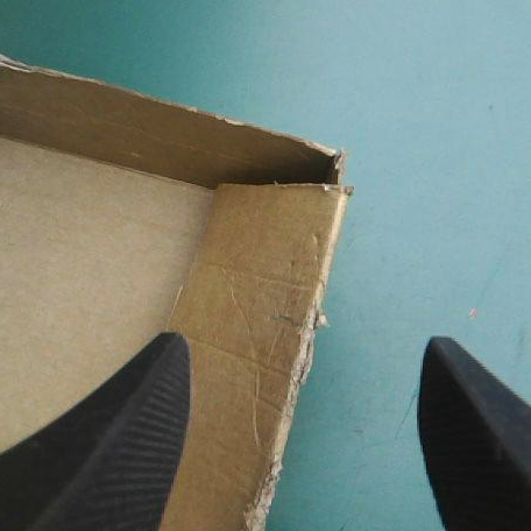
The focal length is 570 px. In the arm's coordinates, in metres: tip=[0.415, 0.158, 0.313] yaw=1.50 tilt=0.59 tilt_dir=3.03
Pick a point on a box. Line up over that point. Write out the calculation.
Box: at (103, 213)
Spot straight below the gripper: (286, 364)
Offset right in the image ≈ -0.104 m
Offset up in the image ≈ 0.078 m
Image right, in the arm's axes = (cos(yaw), sin(yaw)) = (cos(1.50), sin(1.50)) = (0.071, 0.997)
Image up, in the arm's axes = (-sin(yaw), cos(yaw)) = (-0.997, 0.071)
Move = offset right * image right + offset up * image up = -0.104 * (0.071, 0.997) + 0.078 * (-0.997, 0.071) = (-0.085, -0.098) m
Goal = tip + move = (0.415, 0.158) + (-0.085, -0.098) = (0.330, 0.060) m
Distance to move = sqrt((-0.085)^2 + (-0.098)^2) = 0.130 m
Lined up to begin with (within 0.02 m)? 0.130 >= 0.02, so no
